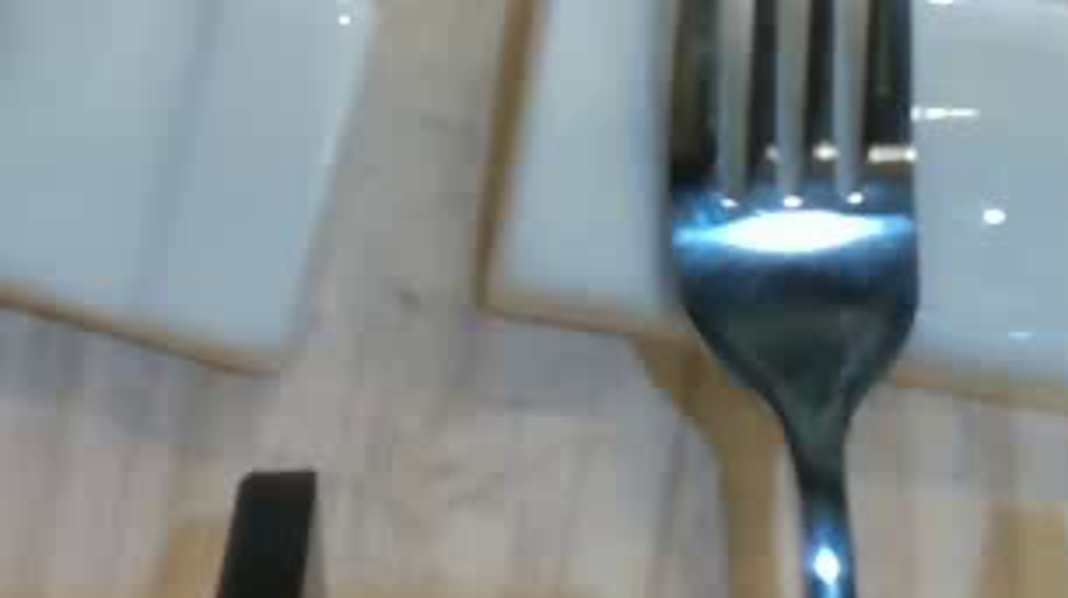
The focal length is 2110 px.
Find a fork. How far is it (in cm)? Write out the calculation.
Location: (793, 243)
Edge pixels: (690, 315), (914, 310)
Apparent size = √((914 − 690)² + (315 − 310)²) = 224 px
Real size ≈ 2.3 cm
Depth = focal length × real size / apparent size = 2110 × 2.3 / 224 = 21.7 cm
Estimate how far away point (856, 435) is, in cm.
24.5
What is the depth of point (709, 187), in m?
0.225
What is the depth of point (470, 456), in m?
0.245
